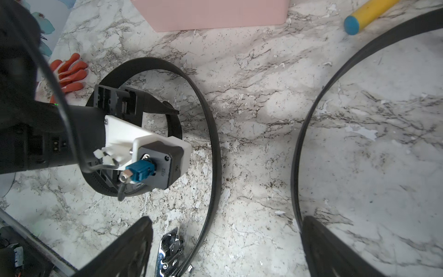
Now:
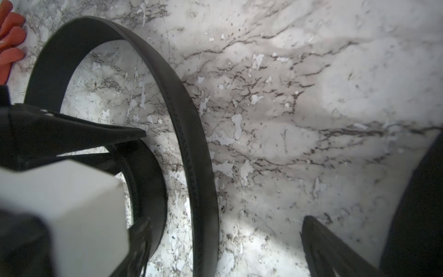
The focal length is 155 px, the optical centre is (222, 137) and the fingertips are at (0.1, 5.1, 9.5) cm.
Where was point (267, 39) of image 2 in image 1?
[245, 88]
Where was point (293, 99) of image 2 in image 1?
[256, 111]
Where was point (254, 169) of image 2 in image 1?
[240, 143]
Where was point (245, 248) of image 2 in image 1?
[236, 183]
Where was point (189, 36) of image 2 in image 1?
[207, 84]
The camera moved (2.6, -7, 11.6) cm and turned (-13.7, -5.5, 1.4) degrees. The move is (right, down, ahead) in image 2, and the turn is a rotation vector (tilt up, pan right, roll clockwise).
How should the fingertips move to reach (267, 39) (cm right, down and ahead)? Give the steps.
Same point in image 1: (245, 88)
Lens distortion: small
With the camera's turn undone = (245, 88) rotated by (13.7, 5.5, -1.4) degrees = (262, 41)
Disparity in x = 262 - 267 = -5 px, too small to triangulate
Estimated depth ≈ 11.0 cm
Right of the camera ≈ 3.2 cm
Down from the camera ≈ -6.5 cm
From the fingertips = (right, down, depth) - fingertips = (3.2, -6.5, 11.0) - (0.1, 5.1, 9.5) = (3.1, -11.6, 1.5) cm
Would closing now pinch that exact spot? no
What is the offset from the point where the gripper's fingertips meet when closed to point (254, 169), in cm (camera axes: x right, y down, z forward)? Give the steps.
Same point in image 1: (240, 143)
Lens distortion: small
With the camera's turn undone = (240, 143) rotated by (13.7, 5.5, -1.4) degrees = (256, 105)
Disparity in y = 105 - 169 = -64 px
Pixels from centre = 105 - 137 = -32 px
Depth = (focal length × move down - pixels from centre × move ahead) / disparity = (155 × (-7) - (-32) × 11.6) / (-64) = (-1085 - (-371.2)) / (-64) = -713.8 / (-64) = 11.2 cm
Right of the camera ≈ 2.3 cm
Down from the camera ≈ 2.1 cm
From the fingertips = (right, down, depth) - fingertips = (2.3, 2.1, 11.2) - (0.1, 5.1, 9.5) = (2.2, -3.0, 1.7) cm
Would closing now pinch that exact spot? no
